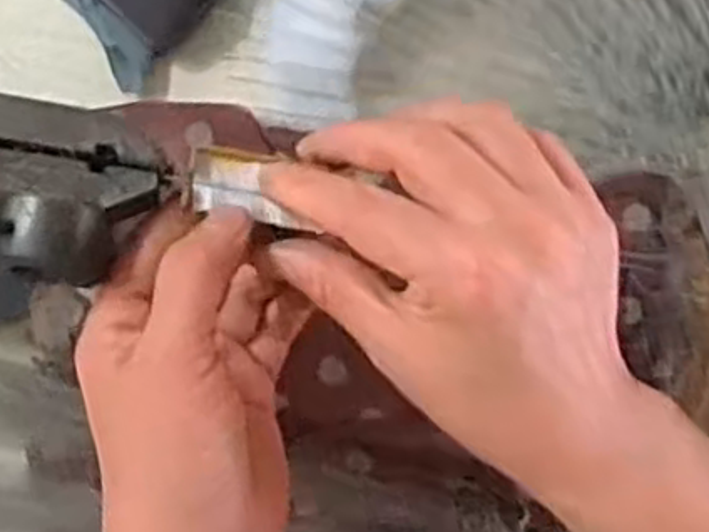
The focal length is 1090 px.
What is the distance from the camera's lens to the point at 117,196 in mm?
355

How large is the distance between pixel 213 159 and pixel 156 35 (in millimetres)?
187

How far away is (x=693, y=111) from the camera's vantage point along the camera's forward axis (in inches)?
21.80

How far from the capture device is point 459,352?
12.94 inches

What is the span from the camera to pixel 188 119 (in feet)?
1.494

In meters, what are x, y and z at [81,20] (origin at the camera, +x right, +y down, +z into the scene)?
(-0.136, -0.122, 0.525)

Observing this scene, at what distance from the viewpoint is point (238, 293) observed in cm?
38.4

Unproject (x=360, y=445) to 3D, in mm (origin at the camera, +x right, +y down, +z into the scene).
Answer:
(1, 78, 494)

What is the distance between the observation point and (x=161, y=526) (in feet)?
1.084

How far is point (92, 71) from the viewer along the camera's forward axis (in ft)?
1.698

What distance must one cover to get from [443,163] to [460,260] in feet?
0.109

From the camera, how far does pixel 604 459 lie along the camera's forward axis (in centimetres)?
34.3

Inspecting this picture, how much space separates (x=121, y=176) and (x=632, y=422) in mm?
177

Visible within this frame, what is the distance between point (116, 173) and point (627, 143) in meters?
0.288

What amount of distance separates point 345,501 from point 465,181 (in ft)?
0.674

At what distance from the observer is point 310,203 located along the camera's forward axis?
1.115ft

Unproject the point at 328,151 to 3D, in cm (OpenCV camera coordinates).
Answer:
(-0.9, -3.8, 36.0)
